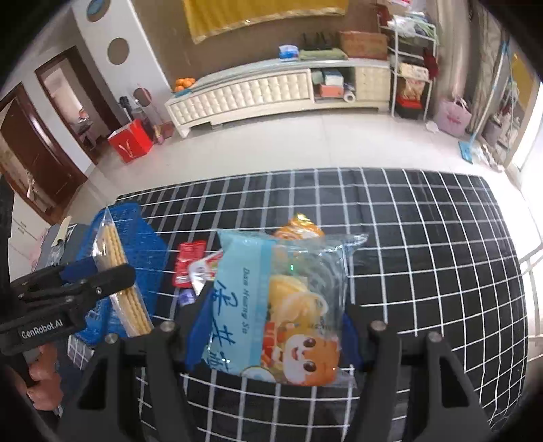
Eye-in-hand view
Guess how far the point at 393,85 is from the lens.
1015 mm
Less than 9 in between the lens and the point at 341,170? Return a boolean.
false
